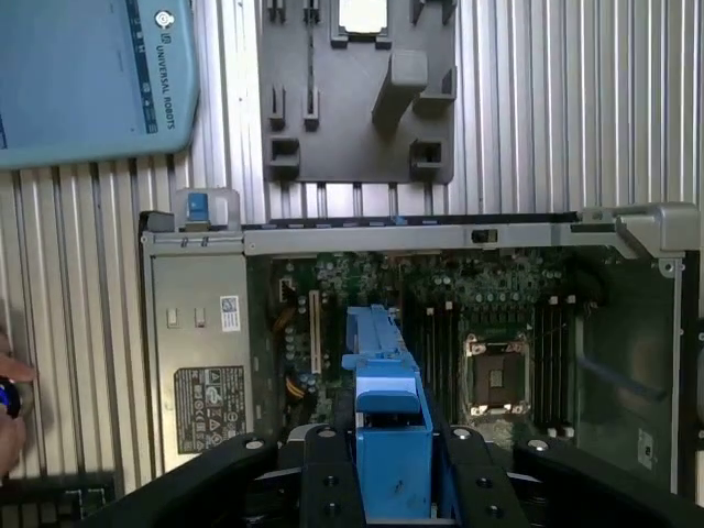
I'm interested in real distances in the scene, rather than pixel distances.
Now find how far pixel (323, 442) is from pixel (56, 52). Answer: 49.1 cm
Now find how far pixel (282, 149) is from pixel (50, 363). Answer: 34.9 cm
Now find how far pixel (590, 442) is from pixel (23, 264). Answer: 64.5 cm
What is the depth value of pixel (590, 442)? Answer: 46.1 cm
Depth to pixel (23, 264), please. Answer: 46.8 cm
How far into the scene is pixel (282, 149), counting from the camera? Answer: 44.0 cm
